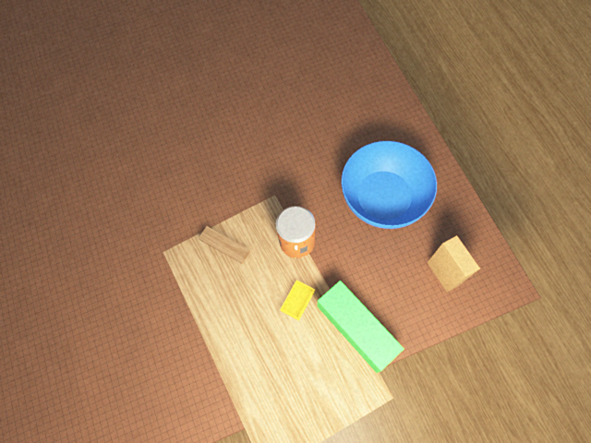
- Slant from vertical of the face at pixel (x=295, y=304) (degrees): 90 degrees
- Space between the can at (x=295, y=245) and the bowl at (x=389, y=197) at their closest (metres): 0.082m
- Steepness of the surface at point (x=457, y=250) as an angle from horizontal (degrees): 0 degrees
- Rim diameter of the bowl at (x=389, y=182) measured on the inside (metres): 0.187m
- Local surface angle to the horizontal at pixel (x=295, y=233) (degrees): 0 degrees
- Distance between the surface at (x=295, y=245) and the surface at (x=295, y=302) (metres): 0.126m
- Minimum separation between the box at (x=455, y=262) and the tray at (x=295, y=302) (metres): 0.236m
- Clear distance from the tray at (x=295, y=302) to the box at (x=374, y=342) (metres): 0.019m
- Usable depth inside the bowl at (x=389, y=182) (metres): 0.063m
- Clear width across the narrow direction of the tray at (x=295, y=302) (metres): 0.035m
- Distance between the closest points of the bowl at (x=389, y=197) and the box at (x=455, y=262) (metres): 0.073m
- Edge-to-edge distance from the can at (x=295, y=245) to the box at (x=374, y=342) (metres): 0.092m
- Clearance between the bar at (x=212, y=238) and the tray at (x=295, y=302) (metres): 0.116m
